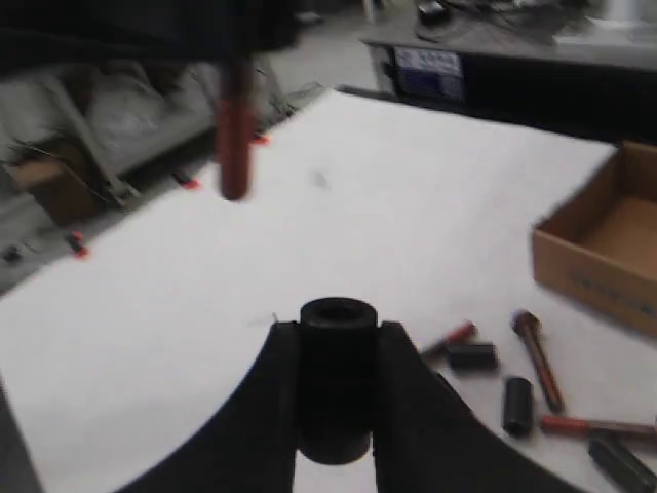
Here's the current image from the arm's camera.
| estimated depth of the dark box seen at 494,90 | 70.3 cm |
| closest between the cardboard box seen at 575,247 and the pale label seen at 427,73 | The cardboard box |
| measured distance the pale label seen at 427,73 to the spot at 165,197 | 43.8 cm |
| distance from camera to the spot at 518,404 | 31.8 cm |
